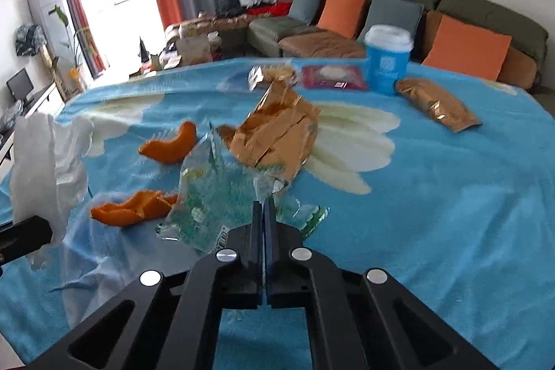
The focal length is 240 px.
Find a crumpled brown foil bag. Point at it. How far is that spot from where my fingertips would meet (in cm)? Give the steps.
Where the fingertips would meet: pixel (262, 215), depth ≈ 12.9 cm
Crumpled brown foil bag: pixel (278, 132), depth ≈ 19.2 cm
Forward = object depth − fingertip depth = 19.2 − 12.9 = 6.3 cm
Right of the fingertips ≈ 1.3 cm
Down from the fingertips ≈ -5.0 cm
Total distance = √(forward² + right² + down²) = √(6.3² + 1.3² + (-5.0)²) = 8.1 cm
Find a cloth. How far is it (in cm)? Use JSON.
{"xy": [436, 230], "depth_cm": 12.6}
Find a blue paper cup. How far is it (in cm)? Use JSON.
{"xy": [388, 61], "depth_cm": 23.8}
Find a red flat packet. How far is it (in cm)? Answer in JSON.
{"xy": [333, 77], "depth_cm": 29.7}
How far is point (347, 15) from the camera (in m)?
1.467
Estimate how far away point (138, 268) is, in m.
0.135
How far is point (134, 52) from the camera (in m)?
3.315
